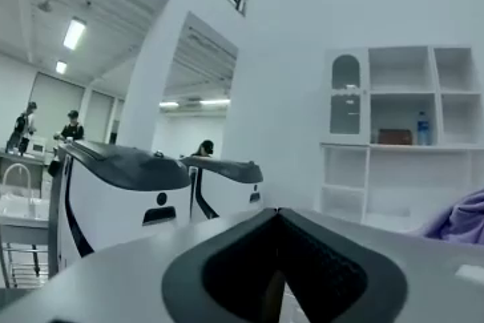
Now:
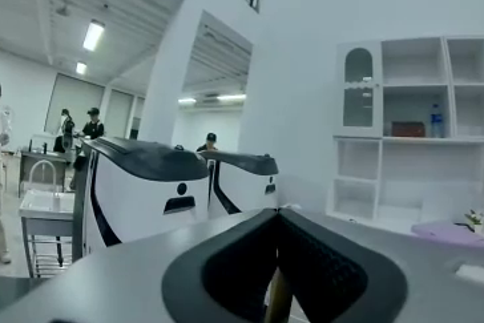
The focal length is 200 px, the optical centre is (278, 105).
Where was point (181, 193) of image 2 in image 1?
[161, 203]
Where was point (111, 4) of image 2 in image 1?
[93, 1]
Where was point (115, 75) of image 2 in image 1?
[95, 75]
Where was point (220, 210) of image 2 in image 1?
[202, 220]
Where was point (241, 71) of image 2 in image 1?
[225, 75]
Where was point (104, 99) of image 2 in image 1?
[84, 100]
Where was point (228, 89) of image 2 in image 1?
[211, 94]
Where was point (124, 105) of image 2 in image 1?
[104, 108]
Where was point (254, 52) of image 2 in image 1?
[239, 56]
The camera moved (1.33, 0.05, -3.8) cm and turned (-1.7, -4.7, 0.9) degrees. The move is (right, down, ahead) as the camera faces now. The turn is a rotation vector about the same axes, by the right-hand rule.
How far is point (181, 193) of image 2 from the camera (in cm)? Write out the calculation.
Same point in image 1: (161, 203)
Lens distortion: too large to triangulate
Depth by eye ~ 79.1 cm
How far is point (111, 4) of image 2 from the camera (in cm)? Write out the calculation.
Same point in image 1: (93, 1)
Lens distortion: too large to triangulate
Depth by eye ~ 198.8 cm
